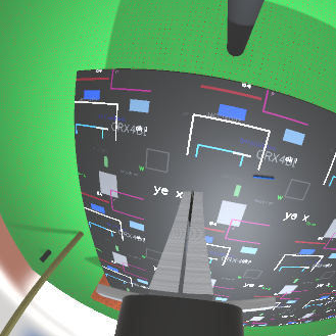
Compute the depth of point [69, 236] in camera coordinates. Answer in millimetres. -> It's roughly 1837 mm from the lens.
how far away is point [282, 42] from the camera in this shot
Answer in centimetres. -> I'd estimate 62.4 cm.
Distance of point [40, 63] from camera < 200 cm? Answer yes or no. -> yes
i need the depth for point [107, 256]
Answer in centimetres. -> Estimated at 55.3 cm.
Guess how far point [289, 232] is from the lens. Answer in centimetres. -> It's roughly 32.5 cm from the lens.
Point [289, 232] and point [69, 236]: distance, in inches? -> Straight line: 87.5 in.
